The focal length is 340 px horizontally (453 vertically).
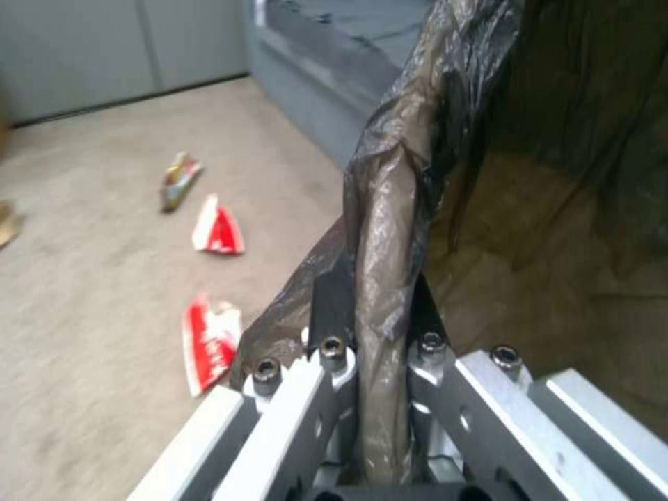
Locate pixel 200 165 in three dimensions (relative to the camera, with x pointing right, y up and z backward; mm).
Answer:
(-367, 189, -960)

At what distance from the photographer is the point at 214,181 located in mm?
923

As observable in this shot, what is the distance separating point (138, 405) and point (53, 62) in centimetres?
116.6

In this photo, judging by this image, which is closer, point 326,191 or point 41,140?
point 326,191

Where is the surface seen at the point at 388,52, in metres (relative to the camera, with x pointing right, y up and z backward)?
(0.116, 0.309, -0.688)

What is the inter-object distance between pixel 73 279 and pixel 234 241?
308 millimetres

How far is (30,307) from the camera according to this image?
610mm

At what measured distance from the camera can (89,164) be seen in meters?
0.962

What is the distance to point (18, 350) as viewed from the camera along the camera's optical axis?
1.810ft

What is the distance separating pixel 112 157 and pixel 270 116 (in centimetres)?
49.6

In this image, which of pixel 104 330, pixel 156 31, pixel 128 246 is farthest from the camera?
pixel 156 31

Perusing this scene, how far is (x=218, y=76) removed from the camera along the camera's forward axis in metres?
1.435

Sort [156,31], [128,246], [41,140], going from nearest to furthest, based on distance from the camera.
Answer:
[128,246] < [41,140] < [156,31]

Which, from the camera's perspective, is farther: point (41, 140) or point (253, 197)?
point (41, 140)

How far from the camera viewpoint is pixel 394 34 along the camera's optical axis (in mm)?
779

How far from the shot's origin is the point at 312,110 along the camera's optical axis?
103.9 cm

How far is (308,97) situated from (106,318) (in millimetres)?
705

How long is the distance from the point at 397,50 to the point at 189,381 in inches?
23.87

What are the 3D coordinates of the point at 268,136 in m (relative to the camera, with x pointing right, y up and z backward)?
(-0.200, 0.287, -1.100)

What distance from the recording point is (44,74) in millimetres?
1170

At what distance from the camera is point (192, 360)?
53.2 cm

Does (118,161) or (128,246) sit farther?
(118,161)

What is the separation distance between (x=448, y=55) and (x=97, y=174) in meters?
1.062
